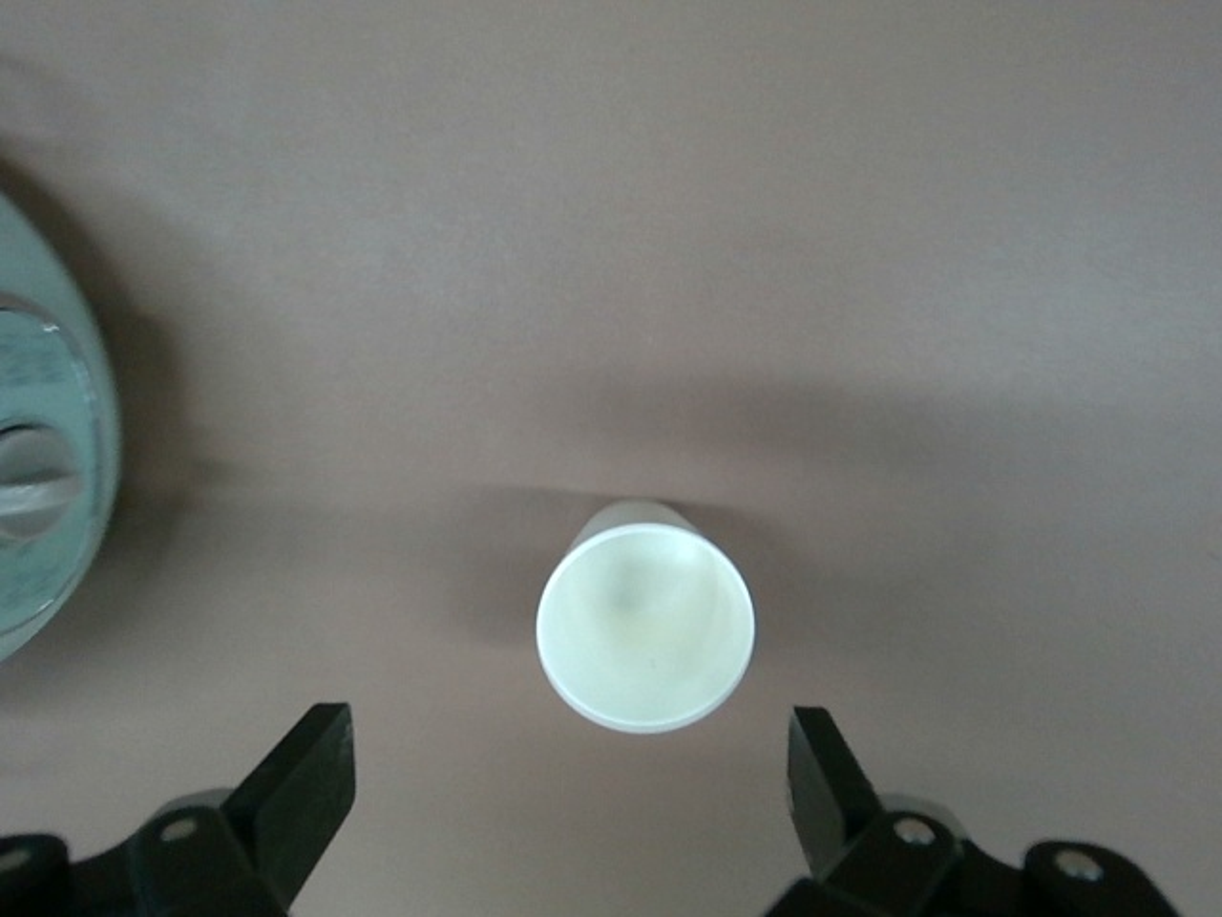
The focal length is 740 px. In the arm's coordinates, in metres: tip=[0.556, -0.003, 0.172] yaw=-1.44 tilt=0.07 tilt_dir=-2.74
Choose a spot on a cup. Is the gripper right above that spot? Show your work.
Cup: at (669, 600)
Spot straight below the gripper: (587, 543)
Error right in the picture ≈ 0.037 m
Error up in the picture ≈ -0.028 m
Picture right, in the arm's axes = (cos(yaw), sin(yaw)) = (cos(-1.44), sin(-1.44)) = (0.130, -0.991)
Picture up, in the arm's axes = (-sin(yaw), cos(yaw)) = (0.991, 0.130)
Move = error right * picture right + error up * picture up = 0.037 * (0.130, -0.991) + (-0.028) * (0.991, 0.130) = (-0.023, -0.040) m
New position = tip + move = (0.556, -0.003) + (-0.023, -0.040) = (0.533, -0.043) m
Length of the move = sqrt((-0.023)^2 + (-0.040)^2) = 0.046 m
Lined up (within 0.02 m)? 0.046 >= 0.02, so no
